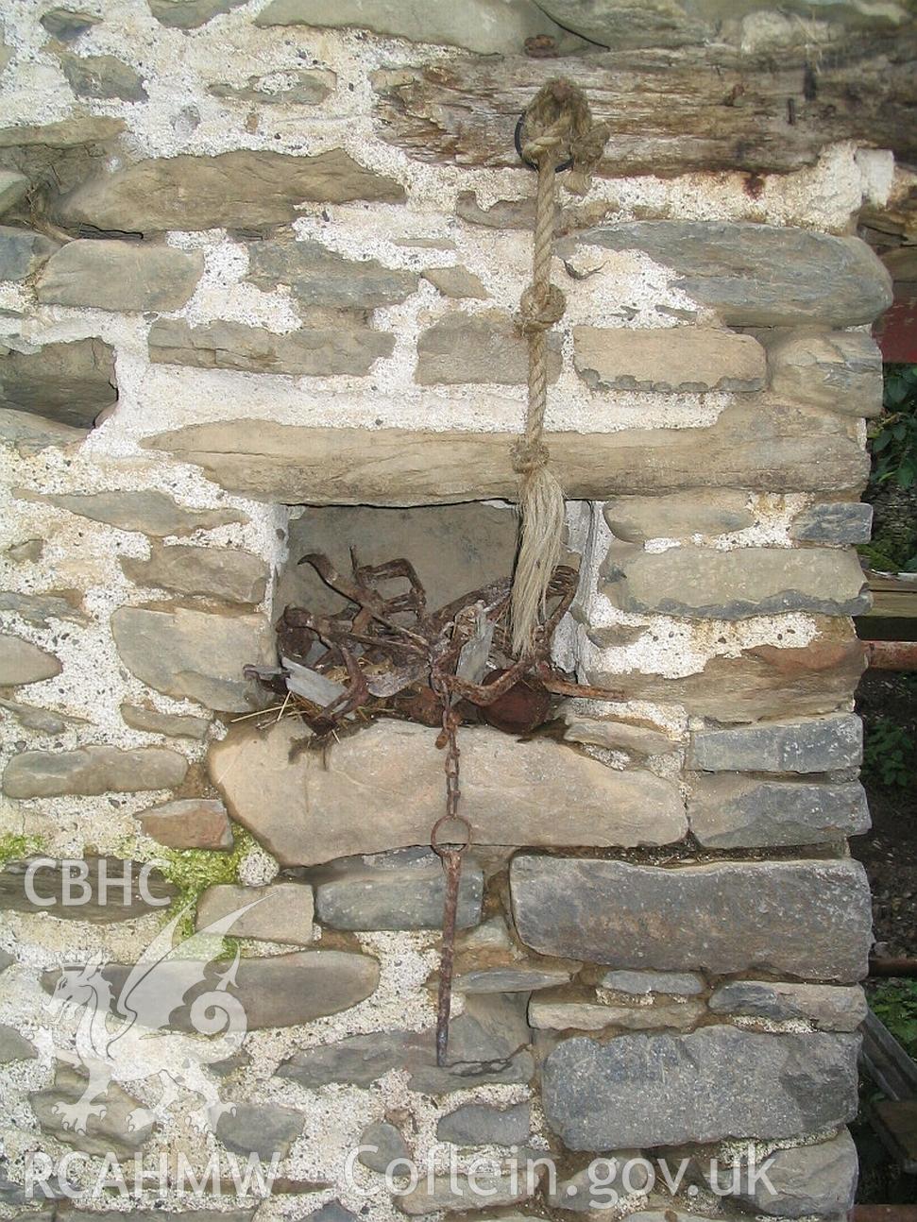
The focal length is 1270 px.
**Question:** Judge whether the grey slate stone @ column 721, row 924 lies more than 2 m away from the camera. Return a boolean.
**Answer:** False

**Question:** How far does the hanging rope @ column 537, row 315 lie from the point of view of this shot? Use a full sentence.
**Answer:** As far as I can tell, the hanging rope @ column 537, row 315 is 1.56 m from the camera.

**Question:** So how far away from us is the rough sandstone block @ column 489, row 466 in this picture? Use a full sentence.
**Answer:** In this image, the depth of the rough sandstone block @ column 489, row 466 is roughly 1.64 m.

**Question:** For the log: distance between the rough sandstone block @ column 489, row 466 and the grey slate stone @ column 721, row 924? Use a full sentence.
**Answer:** The distance from the rough sandstone block @ column 489, row 466 to the grey slate stone @ column 721, row 924 is 0.67 m.

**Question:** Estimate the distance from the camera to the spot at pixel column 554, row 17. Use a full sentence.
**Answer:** The spot at pixel column 554, row 17 appears at a camera distance of 1.54 m.

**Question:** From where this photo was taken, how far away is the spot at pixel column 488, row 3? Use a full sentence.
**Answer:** The spot at pixel column 488, row 3 lies at roughly 1.54 m from the camera.

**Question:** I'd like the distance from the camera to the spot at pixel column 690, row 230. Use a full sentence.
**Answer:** The spot at pixel column 690, row 230 appears at a camera distance of 1.60 m.

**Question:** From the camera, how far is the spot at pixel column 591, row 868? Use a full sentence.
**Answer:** The distance between the camera and the spot at pixel column 591, row 868 comes out to 1.66 m.

